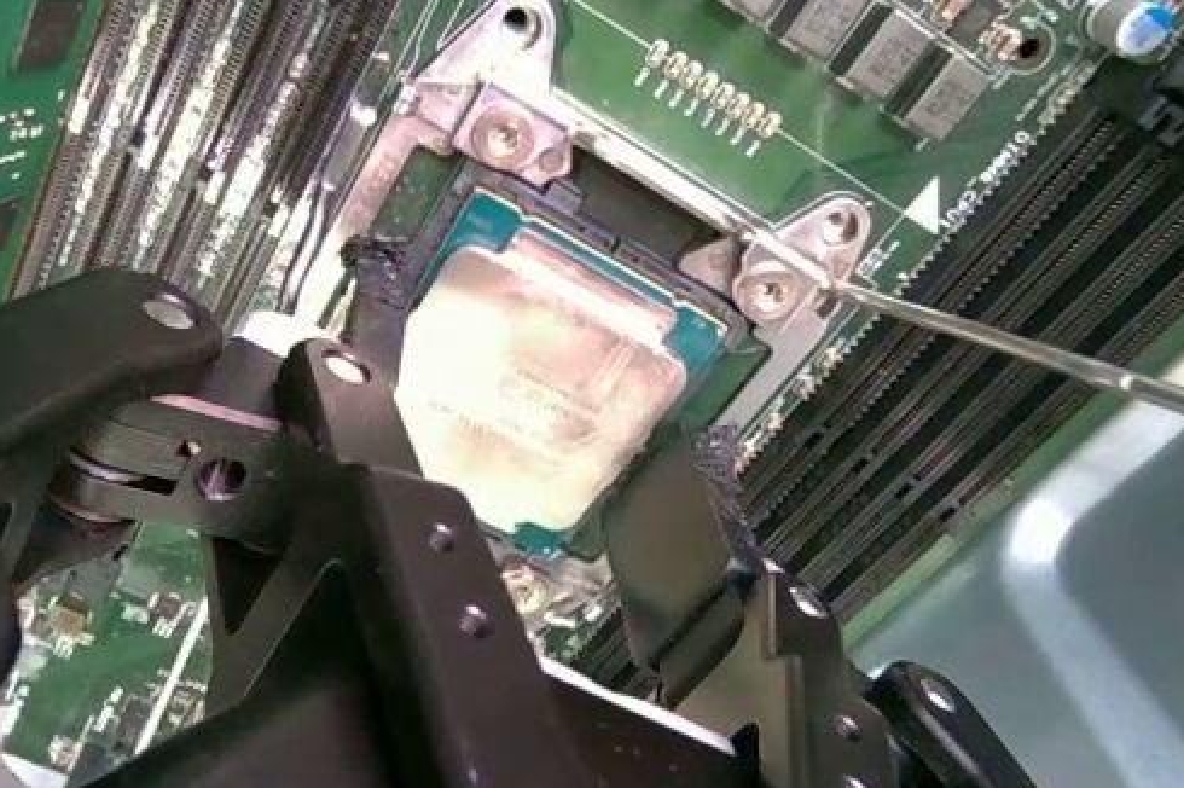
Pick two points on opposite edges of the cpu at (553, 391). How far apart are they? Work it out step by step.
Physical size ≈ 4.3 cm
Opposite edges: (415, 315), (643, 441)
Size in pixels = √((643 - 415)² + (441 - 315)²) = 260 px
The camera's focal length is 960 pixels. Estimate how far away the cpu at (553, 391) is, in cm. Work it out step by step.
Distance from the camera = focal length · physical size / size in pixels = 960 · 4.3 / 260 = 15.9 cm
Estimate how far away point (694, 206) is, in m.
0.134
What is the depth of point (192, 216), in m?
0.142
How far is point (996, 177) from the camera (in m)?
0.138
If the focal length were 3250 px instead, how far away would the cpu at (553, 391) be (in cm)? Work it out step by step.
Distance from the camera = focal length · physical size / size in pixels = 3250 · 4.3 / 260 = 53.8 cm
